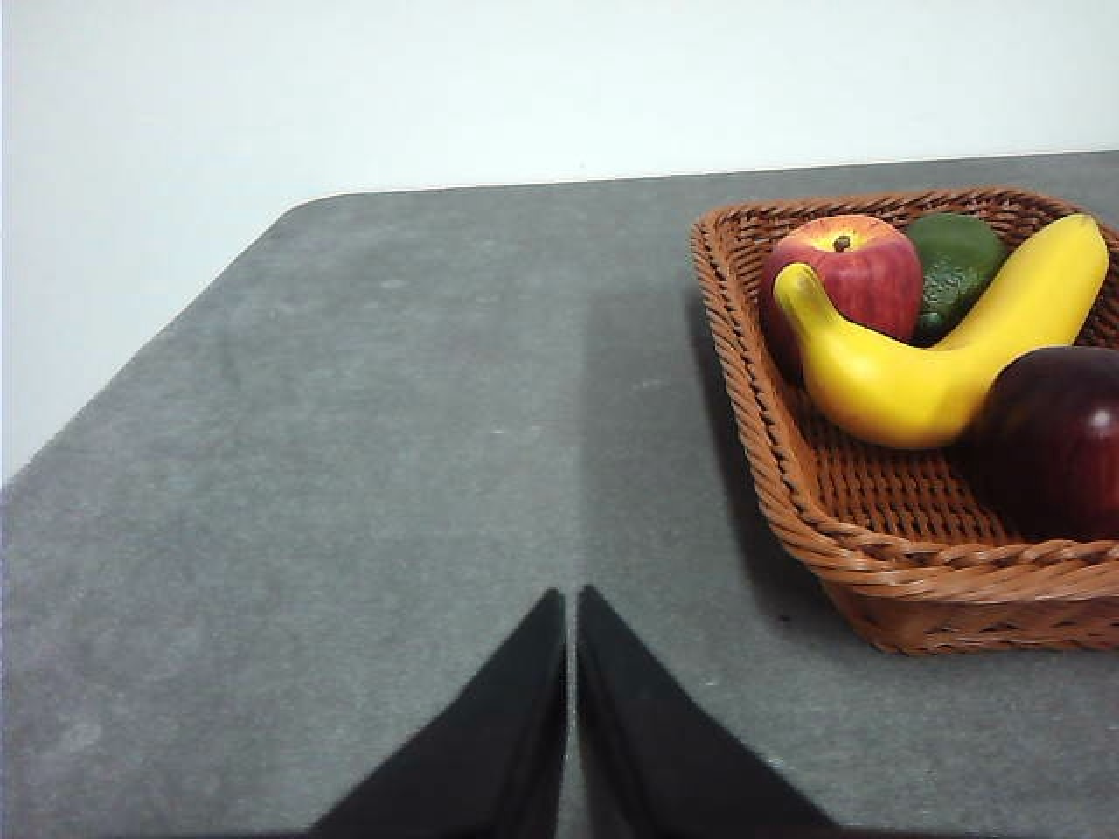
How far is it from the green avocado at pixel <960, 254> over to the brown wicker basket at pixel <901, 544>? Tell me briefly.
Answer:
Close to 21.4 cm.
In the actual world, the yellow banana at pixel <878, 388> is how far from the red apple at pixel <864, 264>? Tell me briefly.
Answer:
About 7.1 cm apart.
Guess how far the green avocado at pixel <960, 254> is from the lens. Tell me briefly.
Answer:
I'd estimate 36.5 cm.
